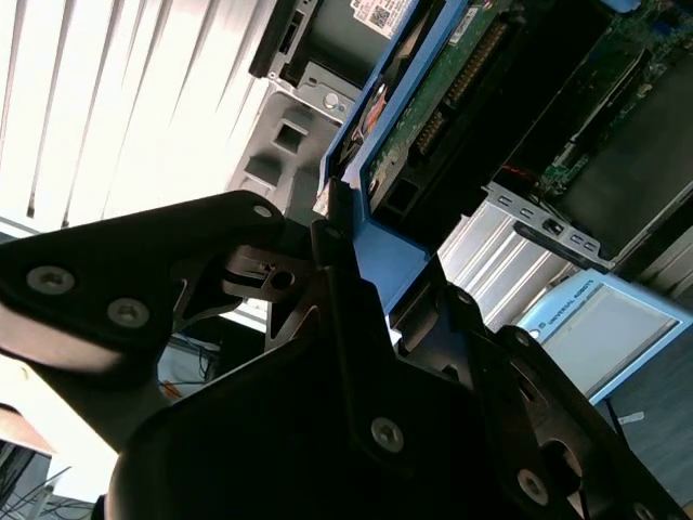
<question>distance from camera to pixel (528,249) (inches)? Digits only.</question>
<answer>21.7</answer>
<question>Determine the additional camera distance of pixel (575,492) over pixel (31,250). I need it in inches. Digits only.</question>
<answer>0.9</answer>
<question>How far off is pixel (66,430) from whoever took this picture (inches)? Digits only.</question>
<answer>2.6</answer>
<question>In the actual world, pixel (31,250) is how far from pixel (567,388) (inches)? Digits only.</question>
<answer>4.7</answer>
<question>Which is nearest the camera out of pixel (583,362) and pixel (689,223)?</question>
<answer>pixel (689,223)</answer>
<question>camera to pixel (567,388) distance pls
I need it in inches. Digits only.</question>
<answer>4.3</answer>
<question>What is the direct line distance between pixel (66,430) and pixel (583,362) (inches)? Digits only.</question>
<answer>27.2</answer>
